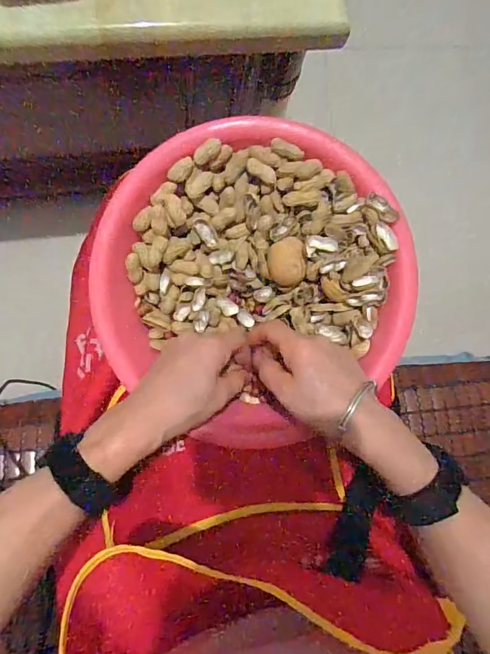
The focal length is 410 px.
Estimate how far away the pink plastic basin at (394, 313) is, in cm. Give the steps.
Edges: (253, 117), (253, 449)
Real size ≈ 29.3 cm
Size in pixels = 449 − 117 = 332 px
Depth = focal length × real size / size in pixels = 410 × 29.3 / 332 = 36.2 cm
